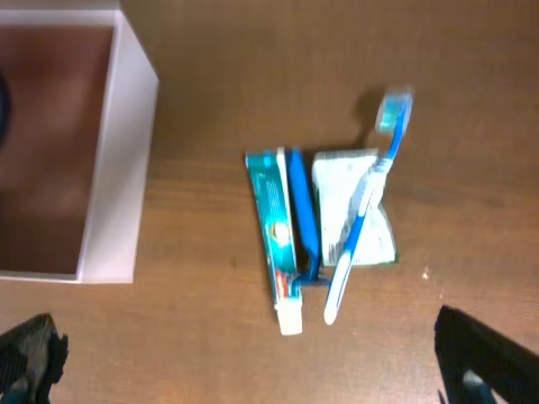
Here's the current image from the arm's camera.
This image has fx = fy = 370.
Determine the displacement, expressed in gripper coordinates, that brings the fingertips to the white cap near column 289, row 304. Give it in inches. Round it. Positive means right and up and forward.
(2, -4, 6)
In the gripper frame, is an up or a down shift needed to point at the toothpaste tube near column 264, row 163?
down
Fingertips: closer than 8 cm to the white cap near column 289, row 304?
no
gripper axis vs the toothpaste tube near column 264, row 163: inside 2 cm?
no
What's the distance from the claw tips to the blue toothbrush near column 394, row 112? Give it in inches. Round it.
10
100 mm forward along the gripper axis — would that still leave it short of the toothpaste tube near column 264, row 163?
yes
